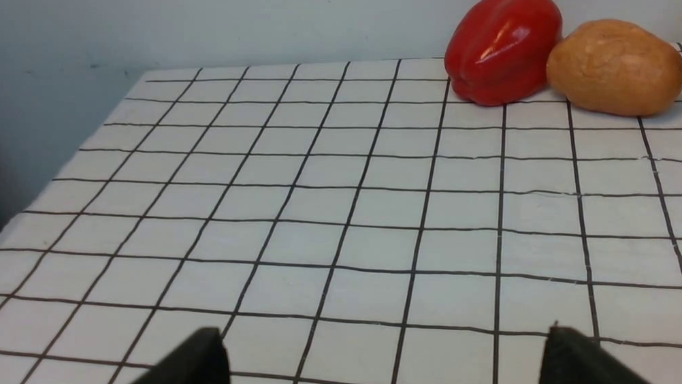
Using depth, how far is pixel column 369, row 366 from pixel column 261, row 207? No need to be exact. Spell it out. fifteen centimetres
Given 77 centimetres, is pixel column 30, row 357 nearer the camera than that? yep
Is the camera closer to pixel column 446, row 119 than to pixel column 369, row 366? nope
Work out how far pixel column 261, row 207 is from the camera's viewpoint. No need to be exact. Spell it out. forty centimetres
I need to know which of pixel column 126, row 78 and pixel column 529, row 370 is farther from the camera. pixel column 126, row 78
